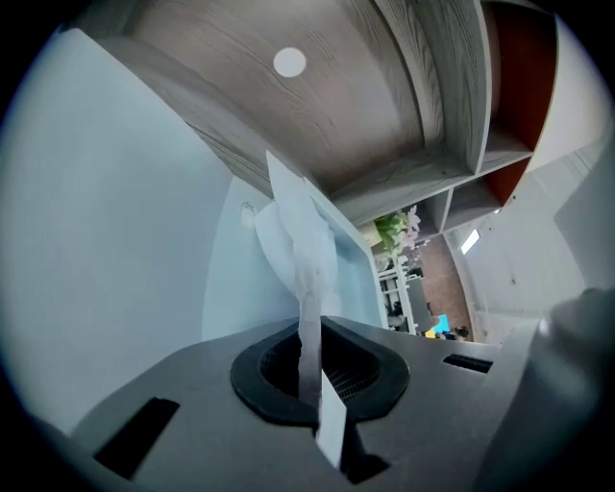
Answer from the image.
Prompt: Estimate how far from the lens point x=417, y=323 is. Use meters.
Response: Approximately 1.816 meters.

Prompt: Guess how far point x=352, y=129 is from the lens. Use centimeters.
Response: That's 24.0 centimeters.

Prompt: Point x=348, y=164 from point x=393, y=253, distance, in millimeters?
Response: That's roughly 269 millimeters.

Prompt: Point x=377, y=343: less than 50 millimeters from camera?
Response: No

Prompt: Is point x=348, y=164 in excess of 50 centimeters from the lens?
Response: No

